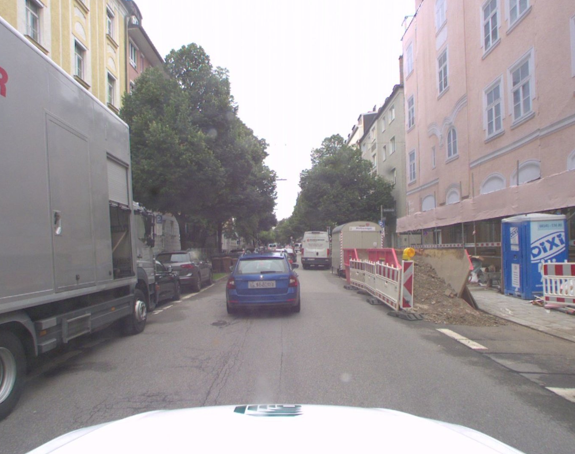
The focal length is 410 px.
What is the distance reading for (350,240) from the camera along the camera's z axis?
21350 mm

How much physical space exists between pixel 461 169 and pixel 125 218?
16997 mm

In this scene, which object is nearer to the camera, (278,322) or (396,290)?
(278,322)

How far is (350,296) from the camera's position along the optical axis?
1277cm

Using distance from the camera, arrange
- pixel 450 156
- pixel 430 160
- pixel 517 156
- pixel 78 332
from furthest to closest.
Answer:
pixel 430 160 → pixel 450 156 → pixel 517 156 → pixel 78 332

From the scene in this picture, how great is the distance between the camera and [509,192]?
14625mm

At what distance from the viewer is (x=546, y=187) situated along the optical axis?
12.5m

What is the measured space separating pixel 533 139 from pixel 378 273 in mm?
7662

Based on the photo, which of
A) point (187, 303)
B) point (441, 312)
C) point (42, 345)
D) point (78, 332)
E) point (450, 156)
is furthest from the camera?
point (450, 156)

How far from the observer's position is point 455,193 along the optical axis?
68.1ft

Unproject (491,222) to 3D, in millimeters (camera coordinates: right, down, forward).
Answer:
(8526, -155, 17995)

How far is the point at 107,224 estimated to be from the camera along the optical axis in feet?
19.7

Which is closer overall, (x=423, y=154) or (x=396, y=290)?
(x=396, y=290)

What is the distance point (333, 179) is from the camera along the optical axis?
35054 mm

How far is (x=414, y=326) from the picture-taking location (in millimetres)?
8571

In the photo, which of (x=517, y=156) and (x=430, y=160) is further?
(x=430, y=160)

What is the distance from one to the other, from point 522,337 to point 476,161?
42.4 feet

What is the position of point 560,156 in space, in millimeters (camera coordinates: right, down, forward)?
(8174, -2059, 13115)

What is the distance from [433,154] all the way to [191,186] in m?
13.4

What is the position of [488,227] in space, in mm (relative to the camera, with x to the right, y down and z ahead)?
(9687, 76, 20724)

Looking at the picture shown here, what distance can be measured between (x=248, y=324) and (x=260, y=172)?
26128mm

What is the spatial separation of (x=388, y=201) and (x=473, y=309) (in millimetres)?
28112

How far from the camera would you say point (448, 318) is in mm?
8668
